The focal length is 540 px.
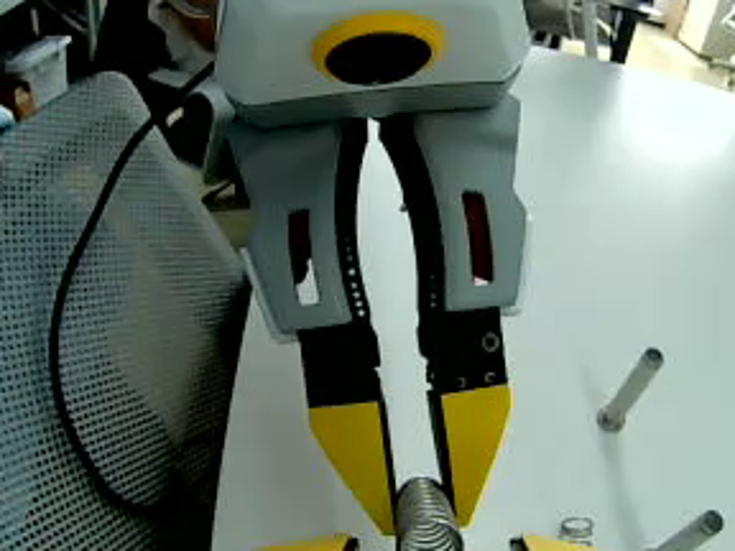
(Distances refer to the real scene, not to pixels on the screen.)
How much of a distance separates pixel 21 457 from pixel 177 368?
11.0cm

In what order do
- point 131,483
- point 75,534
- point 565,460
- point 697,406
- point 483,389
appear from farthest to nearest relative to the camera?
1. point 697,406
2. point 565,460
3. point 131,483
4. point 75,534
5. point 483,389

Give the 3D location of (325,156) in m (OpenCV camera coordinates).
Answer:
(-0.012, -0.033, 0.148)

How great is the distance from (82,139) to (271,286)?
0.15m

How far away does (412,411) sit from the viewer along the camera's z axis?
272 mm

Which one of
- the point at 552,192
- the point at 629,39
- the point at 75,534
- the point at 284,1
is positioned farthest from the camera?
the point at 629,39

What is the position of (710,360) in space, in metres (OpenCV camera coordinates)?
(0.230, 0.058, 0.308)

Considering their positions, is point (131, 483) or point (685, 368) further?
point (685, 368)

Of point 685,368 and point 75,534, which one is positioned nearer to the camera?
point 75,534

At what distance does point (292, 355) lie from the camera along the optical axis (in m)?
0.29

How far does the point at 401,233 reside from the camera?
37.8 centimetres

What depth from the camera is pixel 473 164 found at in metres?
0.14

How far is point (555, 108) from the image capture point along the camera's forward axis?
0.57 metres

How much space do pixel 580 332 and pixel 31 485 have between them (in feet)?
1.02

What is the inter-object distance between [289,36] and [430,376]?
0.319ft

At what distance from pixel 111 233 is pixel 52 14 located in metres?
1.98

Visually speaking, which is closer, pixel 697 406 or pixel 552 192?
pixel 697 406

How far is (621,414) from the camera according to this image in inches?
10.11

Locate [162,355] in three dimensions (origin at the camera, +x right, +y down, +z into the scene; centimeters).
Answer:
(-10.8, 4.1, 26.6)

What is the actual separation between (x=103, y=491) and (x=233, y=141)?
0.542 feet

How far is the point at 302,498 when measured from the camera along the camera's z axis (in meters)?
0.23

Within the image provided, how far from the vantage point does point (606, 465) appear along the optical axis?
0.826 feet

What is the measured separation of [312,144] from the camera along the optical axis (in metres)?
0.15
